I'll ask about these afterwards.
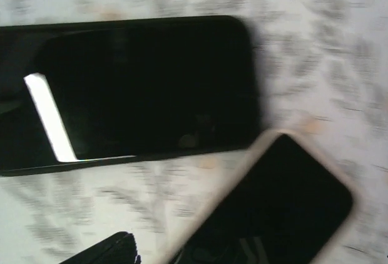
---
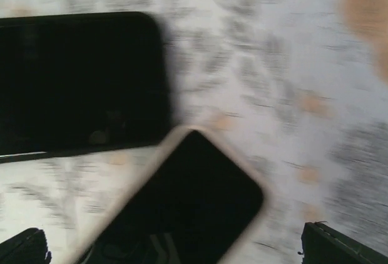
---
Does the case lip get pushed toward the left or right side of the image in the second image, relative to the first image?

Left.

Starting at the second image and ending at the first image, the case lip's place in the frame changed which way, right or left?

Right.

